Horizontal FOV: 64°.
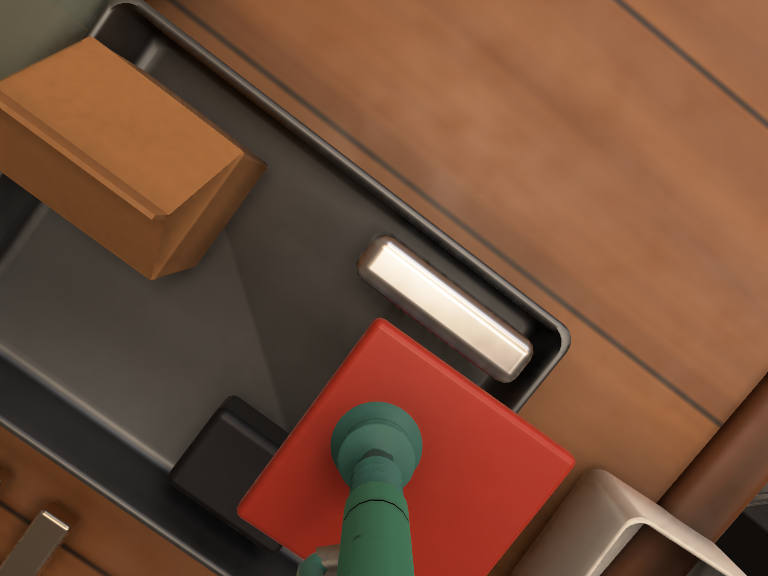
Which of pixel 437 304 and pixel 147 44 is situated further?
pixel 147 44

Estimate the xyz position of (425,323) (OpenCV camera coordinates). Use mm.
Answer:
(18, 16, 271)

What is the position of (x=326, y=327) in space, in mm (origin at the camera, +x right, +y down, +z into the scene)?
(-31, 21, 329)

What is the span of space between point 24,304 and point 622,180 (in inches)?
12.85

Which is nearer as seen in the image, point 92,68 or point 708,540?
point 92,68

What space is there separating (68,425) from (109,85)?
6.93 inches

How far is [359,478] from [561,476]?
8.4 cm

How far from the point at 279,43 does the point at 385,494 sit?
0.244 meters

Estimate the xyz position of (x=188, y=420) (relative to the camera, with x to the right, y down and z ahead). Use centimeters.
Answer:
(-10.7, 7.3, 33.5)

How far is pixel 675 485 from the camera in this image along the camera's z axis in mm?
344

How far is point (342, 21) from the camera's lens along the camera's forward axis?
0.315 metres

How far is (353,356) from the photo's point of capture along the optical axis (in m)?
0.214

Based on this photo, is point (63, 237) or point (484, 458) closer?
point (484, 458)

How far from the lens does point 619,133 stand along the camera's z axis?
323 mm

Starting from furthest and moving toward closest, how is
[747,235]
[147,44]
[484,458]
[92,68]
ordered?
[747,235]
[147,44]
[92,68]
[484,458]

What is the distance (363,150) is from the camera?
323mm

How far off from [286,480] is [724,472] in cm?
25.3

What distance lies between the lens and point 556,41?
317 millimetres

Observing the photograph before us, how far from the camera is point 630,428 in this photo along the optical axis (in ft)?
1.123

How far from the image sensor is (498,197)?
32.6 centimetres

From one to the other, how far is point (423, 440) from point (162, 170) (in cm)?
14.2

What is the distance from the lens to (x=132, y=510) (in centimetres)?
29.4

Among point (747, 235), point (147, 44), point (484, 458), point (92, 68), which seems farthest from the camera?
point (747, 235)
